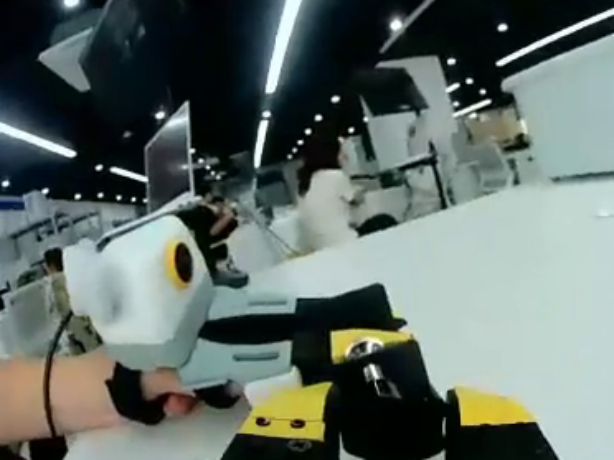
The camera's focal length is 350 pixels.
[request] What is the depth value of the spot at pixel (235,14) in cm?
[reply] 282.7 centimetres.
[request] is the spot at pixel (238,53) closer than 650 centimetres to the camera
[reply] Yes.
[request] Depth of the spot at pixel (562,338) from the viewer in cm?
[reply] 15.5 centimetres.
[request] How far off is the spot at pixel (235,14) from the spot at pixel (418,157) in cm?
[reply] 229.2 centimetres.
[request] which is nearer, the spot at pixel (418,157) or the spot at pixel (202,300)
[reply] The spot at pixel (202,300).
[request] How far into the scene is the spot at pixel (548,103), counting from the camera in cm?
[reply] 59.9 centimetres.
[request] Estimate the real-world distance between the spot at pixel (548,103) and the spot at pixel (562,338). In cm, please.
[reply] 68.3 centimetres.
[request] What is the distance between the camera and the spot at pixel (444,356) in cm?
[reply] 19.7 centimetres.
